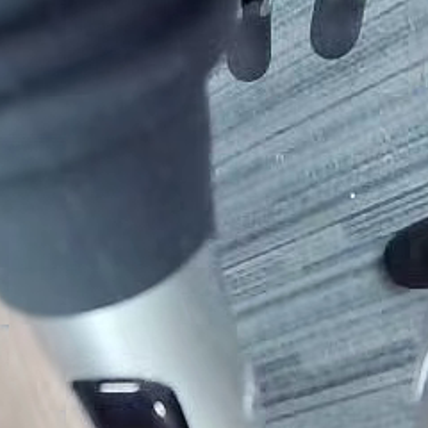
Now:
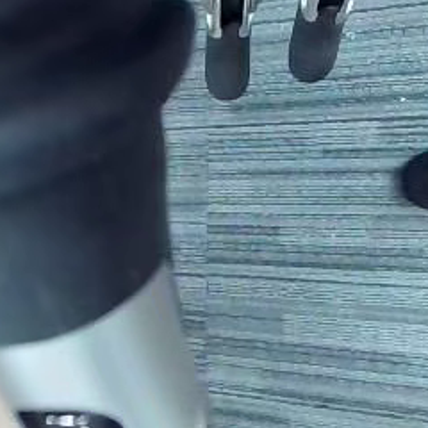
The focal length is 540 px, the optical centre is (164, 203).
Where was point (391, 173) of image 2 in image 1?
[376, 267]
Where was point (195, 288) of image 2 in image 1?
out of view
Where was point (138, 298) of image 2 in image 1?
on the gripper
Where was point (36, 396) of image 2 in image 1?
on the gripper
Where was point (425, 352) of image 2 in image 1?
out of view
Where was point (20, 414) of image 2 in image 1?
on the gripper
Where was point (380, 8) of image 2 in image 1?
[296, 124]
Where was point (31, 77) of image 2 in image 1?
on the gripper
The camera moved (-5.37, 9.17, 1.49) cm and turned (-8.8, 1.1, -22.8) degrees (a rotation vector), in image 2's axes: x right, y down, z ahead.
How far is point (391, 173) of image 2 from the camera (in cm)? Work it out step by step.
Match in image 1: (376, 267)
Lens distortion: small
With the camera's turn undone = (376, 267) rotated by (8.8, -1.1, 22.8) degrees = (337, 259)
Shift in y = 259 − 173 = 86 px
Pixels from centre = 259 − 203 = 56 px
Depth = (focal length × move down − pixels from centre × move ahead) / shift = (540 × 9.17 − 56 × 1.49) / 86 = (4951.8 − 83.44) / 86 = 4868.36 / 86 = 56.6 cm
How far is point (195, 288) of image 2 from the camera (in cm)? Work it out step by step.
Match in image 1: out of view, so can't triangulate
Depth by eye ≈ 65.7 cm
